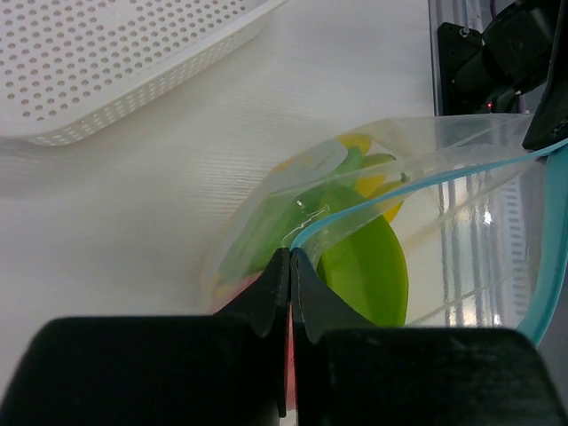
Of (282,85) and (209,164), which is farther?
(282,85)

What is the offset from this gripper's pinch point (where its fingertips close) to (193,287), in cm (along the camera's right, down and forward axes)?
(-9.2, 5.3, 18.5)

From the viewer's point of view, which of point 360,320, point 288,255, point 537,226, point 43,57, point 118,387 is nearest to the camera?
point 118,387

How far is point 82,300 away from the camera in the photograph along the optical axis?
1.002ft

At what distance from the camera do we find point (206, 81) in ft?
1.242

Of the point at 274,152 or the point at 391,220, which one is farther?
the point at 391,220

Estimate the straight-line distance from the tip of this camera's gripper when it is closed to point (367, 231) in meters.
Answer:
0.083

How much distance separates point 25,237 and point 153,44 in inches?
9.04

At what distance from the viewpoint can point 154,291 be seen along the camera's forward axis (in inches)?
12.75

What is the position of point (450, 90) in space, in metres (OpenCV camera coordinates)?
(0.219, -0.166, 0.465)

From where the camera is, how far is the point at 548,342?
17.33 inches

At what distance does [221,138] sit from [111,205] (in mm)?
128

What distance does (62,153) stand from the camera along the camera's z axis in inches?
12.74

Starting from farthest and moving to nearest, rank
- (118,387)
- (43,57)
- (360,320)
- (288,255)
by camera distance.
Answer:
1. (43,57)
2. (288,255)
3. (360,320)
4. (118,387)

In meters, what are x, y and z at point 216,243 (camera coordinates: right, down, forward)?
(-0.071, 0.029, 0.340)

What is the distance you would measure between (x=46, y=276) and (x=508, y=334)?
1.174 ft

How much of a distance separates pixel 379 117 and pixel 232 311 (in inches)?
15.84

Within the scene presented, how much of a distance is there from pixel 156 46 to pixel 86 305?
27.0cm

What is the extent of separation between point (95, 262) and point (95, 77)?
0.602 feet

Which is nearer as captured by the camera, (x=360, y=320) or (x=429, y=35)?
(x=360, y=320)

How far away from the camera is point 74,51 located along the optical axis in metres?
0.341

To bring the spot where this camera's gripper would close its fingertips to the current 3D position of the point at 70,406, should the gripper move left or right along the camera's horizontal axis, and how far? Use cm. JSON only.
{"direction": "left", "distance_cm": 2.0}

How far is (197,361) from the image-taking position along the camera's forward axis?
0.104ft

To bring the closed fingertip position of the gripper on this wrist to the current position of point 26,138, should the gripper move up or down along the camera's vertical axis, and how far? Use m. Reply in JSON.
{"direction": "up", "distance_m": 0.073}

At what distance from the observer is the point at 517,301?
0.443 m

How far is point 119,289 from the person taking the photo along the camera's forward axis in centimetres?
31.5

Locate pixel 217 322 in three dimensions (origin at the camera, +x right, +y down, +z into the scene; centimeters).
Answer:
(-0.7, 1.1, 3.5)
